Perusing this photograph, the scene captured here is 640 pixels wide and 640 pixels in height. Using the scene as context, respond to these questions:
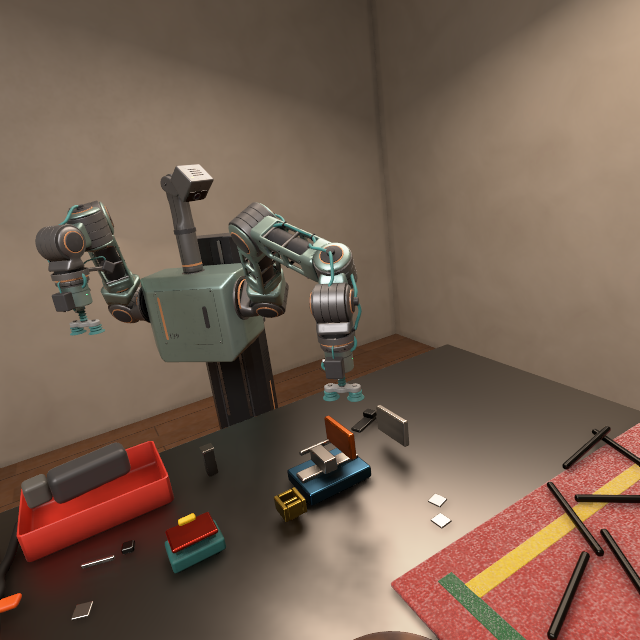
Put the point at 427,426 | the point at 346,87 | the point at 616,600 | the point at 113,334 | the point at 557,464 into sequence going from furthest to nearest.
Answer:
the point at 346,87, the point at 113,334, the point at 427,426, the point at 557,464, the point at 616,600

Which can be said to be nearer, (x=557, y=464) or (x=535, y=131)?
(x=557, y=464)

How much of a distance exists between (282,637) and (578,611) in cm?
39.0

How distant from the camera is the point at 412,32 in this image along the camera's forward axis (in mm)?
2922

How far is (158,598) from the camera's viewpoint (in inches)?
27.74

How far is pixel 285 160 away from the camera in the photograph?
3103mm

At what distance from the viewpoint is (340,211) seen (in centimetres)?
339.8

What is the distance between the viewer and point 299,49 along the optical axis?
2.99 metres

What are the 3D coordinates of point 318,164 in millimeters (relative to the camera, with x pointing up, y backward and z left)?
(1093, -3230, 11)

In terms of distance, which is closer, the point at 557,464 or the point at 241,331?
the point at 557,464

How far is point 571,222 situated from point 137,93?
244.9cm

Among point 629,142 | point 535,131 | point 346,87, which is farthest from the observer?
point 346,87

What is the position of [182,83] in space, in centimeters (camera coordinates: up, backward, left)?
(138.4, -269.0, 80.5)

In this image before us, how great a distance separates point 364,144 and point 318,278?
2791 mm

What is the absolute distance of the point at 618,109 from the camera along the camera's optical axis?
2027 millimetres

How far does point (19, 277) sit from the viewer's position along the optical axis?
8.171 ft

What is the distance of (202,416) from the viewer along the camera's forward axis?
9.623ft

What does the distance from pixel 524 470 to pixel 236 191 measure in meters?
2.56

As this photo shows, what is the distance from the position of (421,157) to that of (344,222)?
2.306ft

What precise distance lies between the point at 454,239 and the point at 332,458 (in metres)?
2.48

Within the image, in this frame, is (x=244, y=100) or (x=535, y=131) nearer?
(x=535, y=131)

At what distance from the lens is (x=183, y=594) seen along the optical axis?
706mm

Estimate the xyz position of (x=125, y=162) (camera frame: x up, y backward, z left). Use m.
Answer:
(0.901, -2.628, 1.113)
